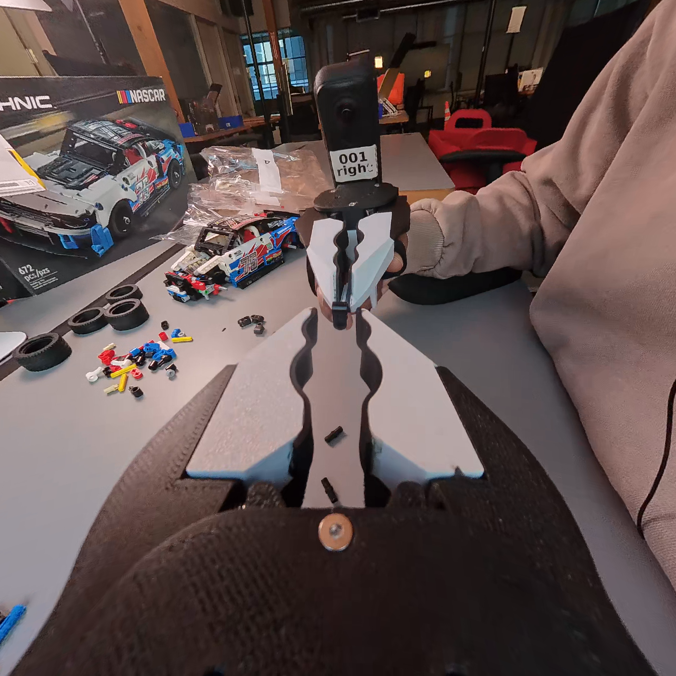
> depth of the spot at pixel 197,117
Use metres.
2.615 m
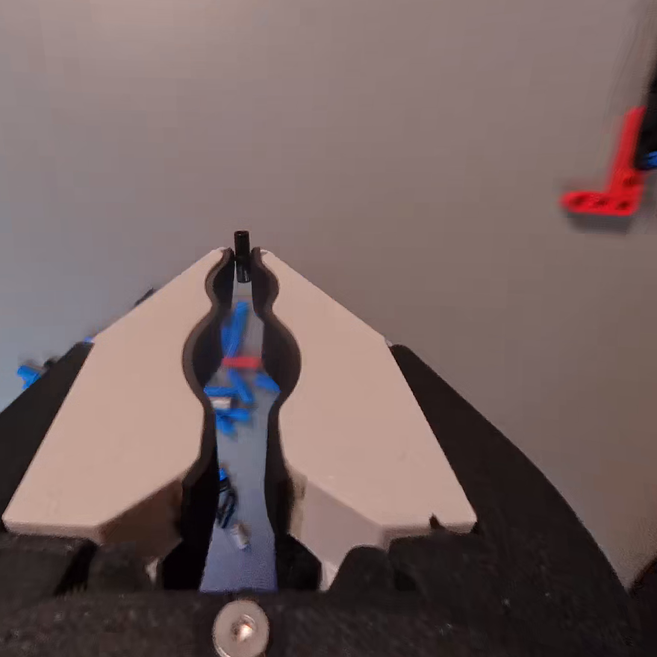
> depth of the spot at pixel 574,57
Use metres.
0.192 m
